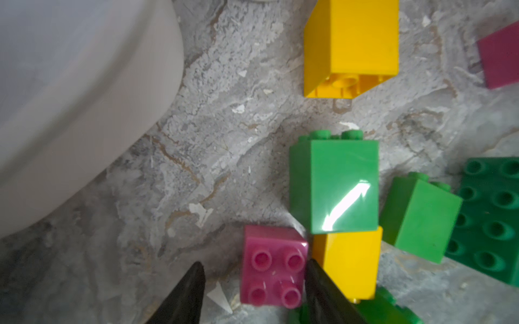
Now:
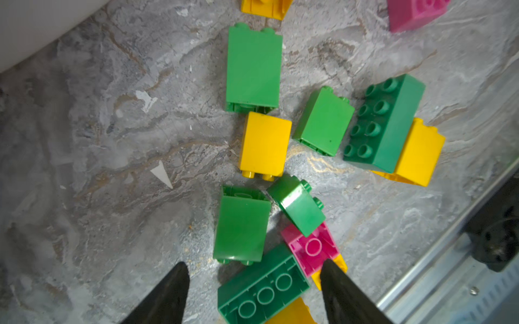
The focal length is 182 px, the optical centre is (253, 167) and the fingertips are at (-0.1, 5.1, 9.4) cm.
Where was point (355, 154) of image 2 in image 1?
[467, 255]
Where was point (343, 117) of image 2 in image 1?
[448, 212]
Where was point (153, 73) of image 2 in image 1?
[207, 181]
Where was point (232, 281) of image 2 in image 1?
out of view
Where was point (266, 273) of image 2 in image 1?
out of view
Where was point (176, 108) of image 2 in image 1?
[234, 217]
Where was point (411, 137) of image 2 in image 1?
out of view
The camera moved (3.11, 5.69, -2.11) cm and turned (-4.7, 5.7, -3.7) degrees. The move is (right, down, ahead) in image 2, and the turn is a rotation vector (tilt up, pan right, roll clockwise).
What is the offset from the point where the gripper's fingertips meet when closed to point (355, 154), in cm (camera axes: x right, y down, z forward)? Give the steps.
Same point in image 1: (467, 255)
Lens distortion: small
Corrected for the turn = (467, 255) rotated by (4.7, -5.7, 3.7) degrees = (417, 241)
Shift in y = 241 - 154 = 87 px
Pixels from centre = 241 - 167 = 74 px
Depth = (focal length · move down - pixels from centre · move ahead) / shift = (182 · 5.69 - 74 · (-2.11)) / 87 = (1035.58 - (-156.14)) / 87 = 1191.72 / 87 = 13.7 cm
Right of the camera = (x - centre x) · depth / focal length = (355 - 253) · 13.7 / 182 = 7.7 cm
Down from the camera = (y - centre y) · depth / focal length = (154 - 167) · 13.7 / 182 = -1.0 cm
Offset = (right, down, depth) - fingertips = (7.7, -1.0, 13.7) - (-0.1, 5.1, 9.4) = (7.8, -6.1, 4.3) cm
Would closing now pinch that exact spot? no
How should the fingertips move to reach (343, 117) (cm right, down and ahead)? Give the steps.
Same point in image 1: (448, 212)
Lens distortion: small
Corrected for the turn = (448, 212) rotated by (4.7, -5.7, 3.7) degrees = (407, 204)
Shift in y = 204 - 117 = 87 px
Pixels from centre = 204 - 167 = 37 px
Depth = (focal length · move down - pixels from centre · move ahead) / shift = (182 · 5.69 - 37 · (-2.11)) / 87 = (1035.58 - (-78.07)) / 87 = 1113.65 / 87 = 12.8 cm
Right of the camera ≈ 6.4 cm
Down from the camera ≈ -3.3 cm
Offset = (right, down, depth) - fingertips = (6.4, -3.3, 12.8) - (-0.1, 5.1, 9.4) = (6.5, -8.4, 3.4) cm
Would closing now pinch that exact spot? no
